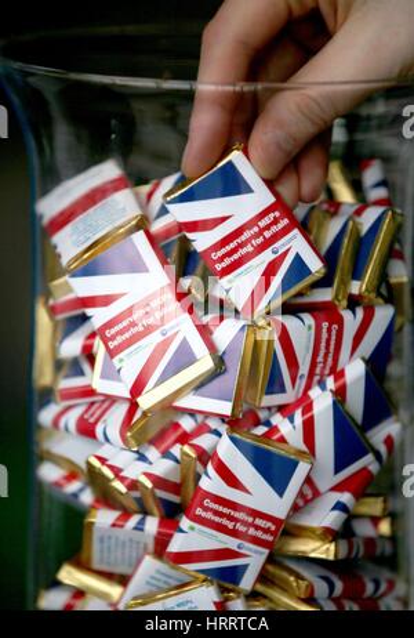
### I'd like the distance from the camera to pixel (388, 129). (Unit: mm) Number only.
425

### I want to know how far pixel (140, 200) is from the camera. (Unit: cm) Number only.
42.5

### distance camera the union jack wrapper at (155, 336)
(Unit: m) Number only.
0.403

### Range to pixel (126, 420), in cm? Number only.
41.9

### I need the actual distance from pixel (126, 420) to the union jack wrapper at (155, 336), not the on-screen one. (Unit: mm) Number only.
34

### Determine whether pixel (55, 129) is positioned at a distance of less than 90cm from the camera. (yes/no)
yes

